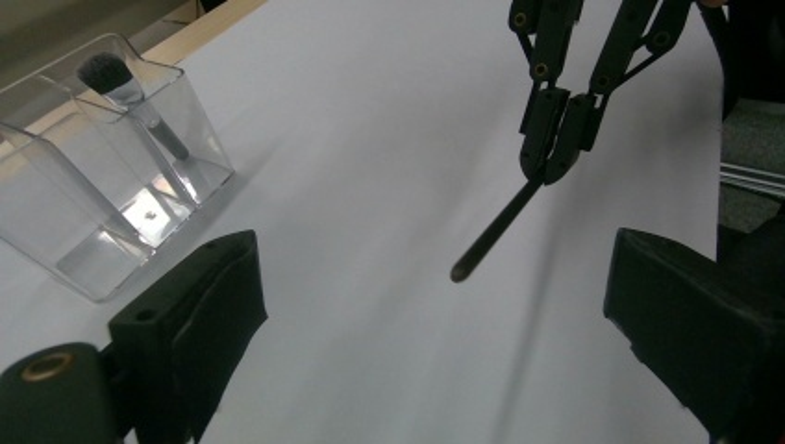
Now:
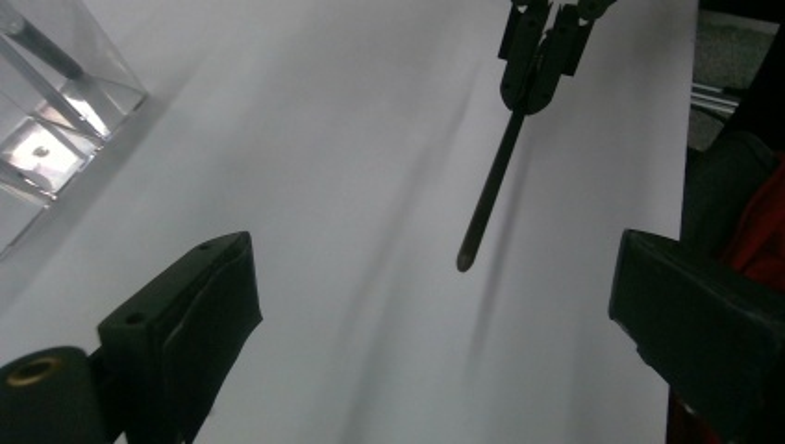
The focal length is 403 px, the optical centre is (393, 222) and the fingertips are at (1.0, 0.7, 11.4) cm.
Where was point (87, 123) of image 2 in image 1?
[188, 193]
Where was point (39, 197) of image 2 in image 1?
[143, 251]
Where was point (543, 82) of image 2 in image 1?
[560, 152]
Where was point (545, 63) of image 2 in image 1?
[561, 134]
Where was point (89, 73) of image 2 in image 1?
[193, 155]
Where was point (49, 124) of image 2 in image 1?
[158, 194]
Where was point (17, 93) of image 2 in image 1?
[141, 169]
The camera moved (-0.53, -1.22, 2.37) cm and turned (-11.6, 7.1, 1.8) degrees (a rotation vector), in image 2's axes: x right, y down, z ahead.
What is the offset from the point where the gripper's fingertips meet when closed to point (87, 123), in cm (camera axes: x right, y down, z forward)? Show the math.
In image 1: (188, 193)
Lens distortion: small
Without the rotation = (188, 193) rotated by (11.6, -7.1, -1.8) degrees = (109, 111)
Shift in x = 109 - 87 = 22 px
Pixels from centre = 109 - 393 = -284 px
Depth = (focal length * move right - pixels from centre * move ahead) / shift = (403 * (-0.53) - (-284) * 2.37) / 22 = (-213.59 - (-673.08)) / 22 = 459.49 / 22 = 20.9 cm
Right of the camera = (x - centre x) * depth / focal length = (87 - 393) * 20.9 / 403 = -15.9 cm
Down from the camera = (y - centre y) * depth / focal length = (123 - 222) * 20.9 / 403 = -5.1 cm
Offset = (right, down, depth) - fingertips = (-15.9, -5.1, 20.9) - (1.0, 0.7, 11.4) = (-16.9, -5.8, 9.5) cm
Between the fingers? no
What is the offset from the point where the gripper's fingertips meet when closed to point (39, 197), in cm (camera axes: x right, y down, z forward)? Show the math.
In image 1: (143, 251)
Lens distortion: small
Without the rotation = (143, 251) rotated by (11.6, -7.1, -1.8) degrees = (66, 177)
Shift in x = 66 - 39 = 27 px
Pixels from centre = 66 - 393 = -327 px
Depth = (focal length * move right - pixels from centre * move ahead) / shift = (403 * (-0.53) - (-327) * 2.37) / 27 = (-213.59 - (-774.99)) / 27 = 561.4 / 27 = 20.8 cm
Right of the camera ≈ -18.5 cm
Down from the camera ≈ -1.3 cm
Offset = (right, down, depth) - fingertips = (-18.5, -1.3, 20.8) - (1.0, 0.7, 11.4) = (-19.5, -2.0, 9.4) cm
Between the fingers? no
